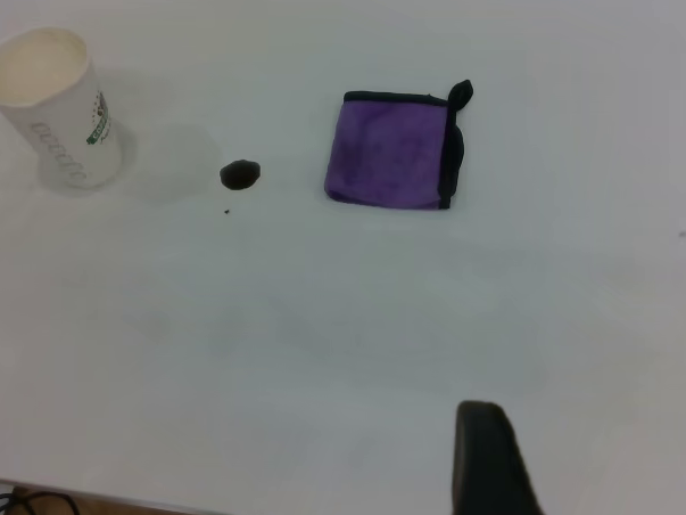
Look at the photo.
In the real scene, the cup located at [57, 111] and the rag located at [389, 152] are separated by 26.6 cm, point to point.
For the cup located at [57, 111] versus point [603, 83], the deeper object is point [603, 83].
The straight-line distance between the stain located at [240, 174] and point [216, 383] is 19.5 cm.
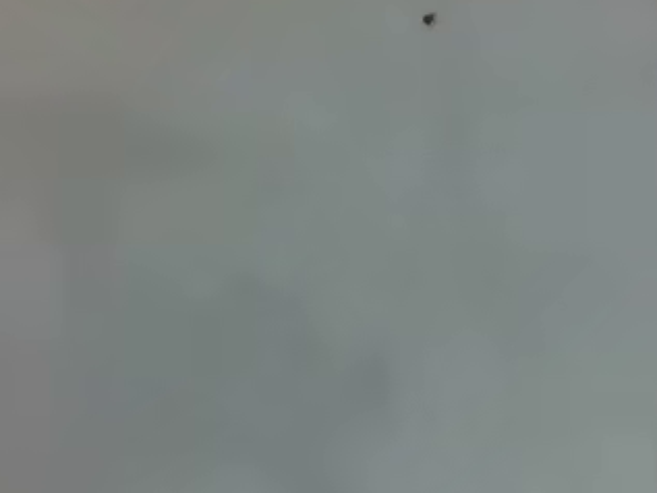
In the real scene, point [181, 469] and point [19, 131] are separated by 13.3 cm, point to point.
The straight-line distance between point [249, 485] and point [618, 27] is 18.8 cm.
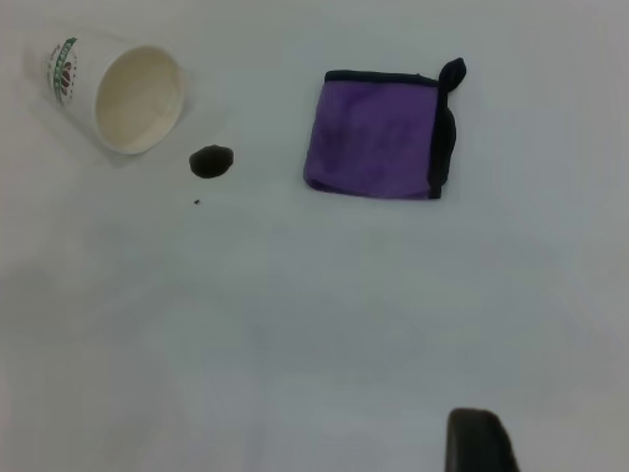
In the real scene, the coffee stain located at [211, 160] and the purple rag located at [378, 149] are separated by 13.4 cm, point to point.
The straight-line distance between the cup located at [117, 93] and point [591, 116] is 37.5 cm.
